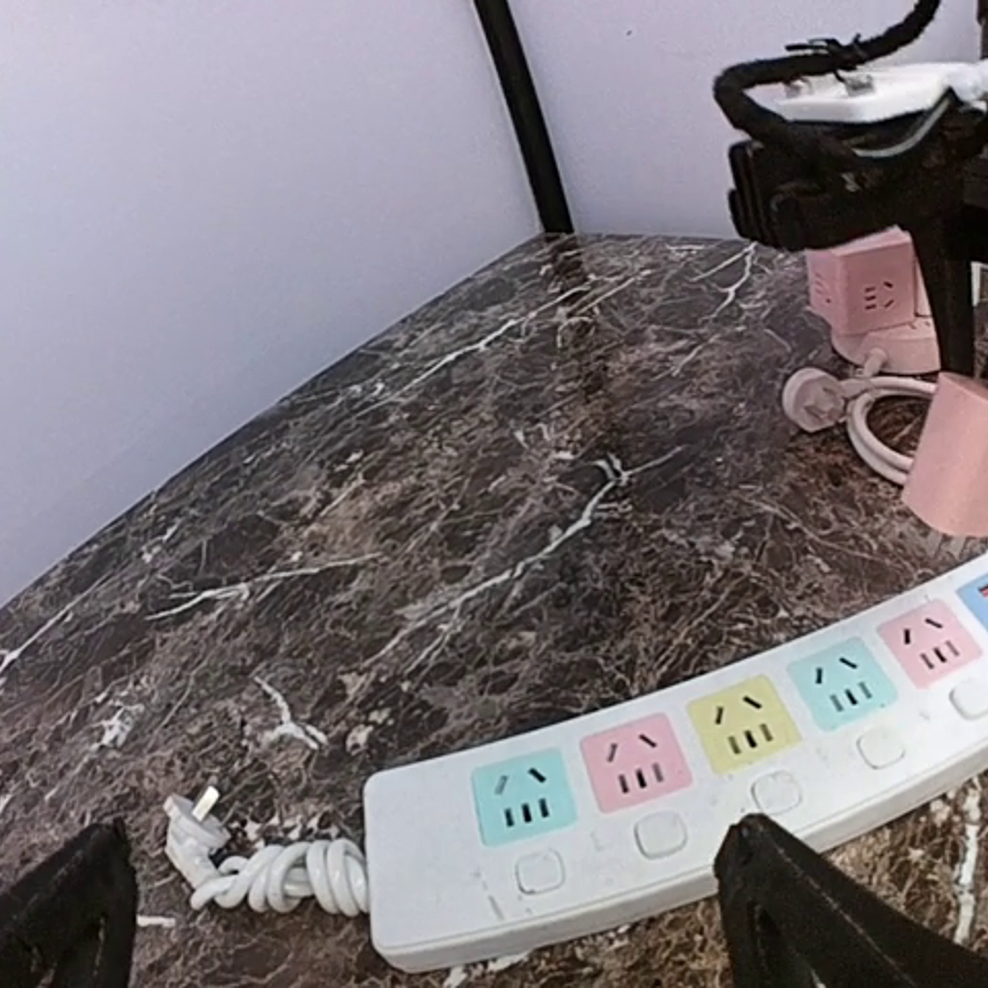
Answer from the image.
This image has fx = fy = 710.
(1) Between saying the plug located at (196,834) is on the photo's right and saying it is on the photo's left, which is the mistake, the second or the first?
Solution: the first
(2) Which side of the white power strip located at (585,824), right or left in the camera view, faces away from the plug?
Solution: right
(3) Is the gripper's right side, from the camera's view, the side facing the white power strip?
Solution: yes
